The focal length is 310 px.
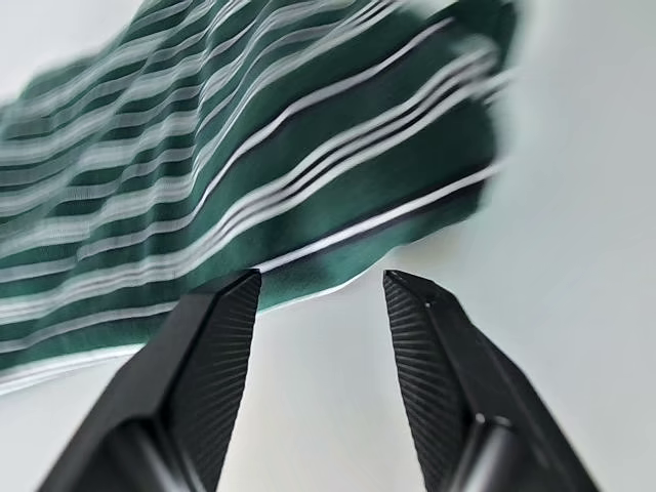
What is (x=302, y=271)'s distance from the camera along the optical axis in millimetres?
115

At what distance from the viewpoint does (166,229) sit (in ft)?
0.478

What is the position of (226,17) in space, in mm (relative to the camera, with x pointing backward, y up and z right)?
(-178, 140, -60)

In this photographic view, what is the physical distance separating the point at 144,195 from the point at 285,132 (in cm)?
8.8

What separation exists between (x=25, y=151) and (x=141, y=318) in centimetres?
18.8

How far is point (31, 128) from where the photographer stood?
0.223 meters

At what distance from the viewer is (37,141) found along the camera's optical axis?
0.716 ft

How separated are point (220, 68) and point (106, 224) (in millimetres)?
101

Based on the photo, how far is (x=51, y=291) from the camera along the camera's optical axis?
0.160m

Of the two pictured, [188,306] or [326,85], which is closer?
[188,306]

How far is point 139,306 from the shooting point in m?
0.138

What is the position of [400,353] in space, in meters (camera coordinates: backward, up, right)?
(-0.086, -0.025, 0.019)

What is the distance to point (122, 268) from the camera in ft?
0.488

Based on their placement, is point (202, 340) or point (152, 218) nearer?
point (202, 340)

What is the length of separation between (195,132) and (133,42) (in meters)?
0.114

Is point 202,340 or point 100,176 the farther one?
point 100,176

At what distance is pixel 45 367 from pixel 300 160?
155 mm

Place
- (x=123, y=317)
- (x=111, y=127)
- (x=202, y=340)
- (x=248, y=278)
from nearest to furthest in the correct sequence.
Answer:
(x=202, y=340)
(x=248, y=278)
(x=123, y=317)
(x=111, y=127)

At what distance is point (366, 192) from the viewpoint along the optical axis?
107 mm

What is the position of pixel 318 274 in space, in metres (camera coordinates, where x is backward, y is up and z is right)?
(-0.113, -0.004, -0.005)

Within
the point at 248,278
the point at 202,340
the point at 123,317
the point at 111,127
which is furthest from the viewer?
the point at 111,127

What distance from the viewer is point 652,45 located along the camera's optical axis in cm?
11.6

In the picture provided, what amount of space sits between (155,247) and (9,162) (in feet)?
0.577
